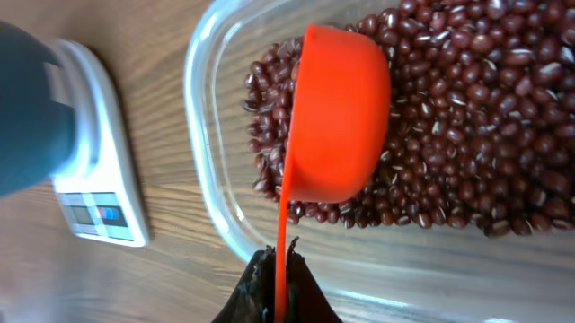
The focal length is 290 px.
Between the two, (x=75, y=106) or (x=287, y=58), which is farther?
(x=75, y=106)

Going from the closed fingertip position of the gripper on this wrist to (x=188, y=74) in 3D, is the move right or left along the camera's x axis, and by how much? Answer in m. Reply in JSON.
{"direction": "left", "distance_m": 0.040}

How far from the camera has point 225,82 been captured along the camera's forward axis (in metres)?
0.211

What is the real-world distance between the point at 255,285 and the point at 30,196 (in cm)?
61.0

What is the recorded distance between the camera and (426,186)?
12.1 cm

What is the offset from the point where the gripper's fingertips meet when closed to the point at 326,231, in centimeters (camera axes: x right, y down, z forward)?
(2.7, 1.1, 9.2)

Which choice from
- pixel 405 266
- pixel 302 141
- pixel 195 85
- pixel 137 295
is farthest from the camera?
pixel 137 295

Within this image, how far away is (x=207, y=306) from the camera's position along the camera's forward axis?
0.890ft

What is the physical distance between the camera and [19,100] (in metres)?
0.215

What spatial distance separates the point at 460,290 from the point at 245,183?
0.147 metres

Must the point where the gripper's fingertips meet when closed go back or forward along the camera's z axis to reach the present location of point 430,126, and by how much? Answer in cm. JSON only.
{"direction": "forward", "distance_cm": 2.4}

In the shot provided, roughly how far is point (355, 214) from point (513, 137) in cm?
6.7

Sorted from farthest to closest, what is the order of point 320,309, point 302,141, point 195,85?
point 195,85 → point 302,141 → point 320,309

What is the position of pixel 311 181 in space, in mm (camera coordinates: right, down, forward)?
(9, 7, 99)

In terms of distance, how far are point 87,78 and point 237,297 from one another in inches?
11.21

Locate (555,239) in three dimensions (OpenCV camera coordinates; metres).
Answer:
(0.117, 0.034, 0.125)

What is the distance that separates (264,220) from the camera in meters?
0.213

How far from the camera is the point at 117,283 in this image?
370 millimetres

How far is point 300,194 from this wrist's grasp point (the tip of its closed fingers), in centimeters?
2.5

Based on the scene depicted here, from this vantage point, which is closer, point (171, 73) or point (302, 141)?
point (302, 141)

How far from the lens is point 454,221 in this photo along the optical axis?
11.3 cm

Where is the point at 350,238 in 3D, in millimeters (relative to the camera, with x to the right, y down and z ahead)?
(40, 48, 178)

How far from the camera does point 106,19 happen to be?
0.279 metres

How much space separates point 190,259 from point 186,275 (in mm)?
21

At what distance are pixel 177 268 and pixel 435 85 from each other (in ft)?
0.907

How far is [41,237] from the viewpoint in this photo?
0.500 meters

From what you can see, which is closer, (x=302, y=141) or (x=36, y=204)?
(x=302, y=141)
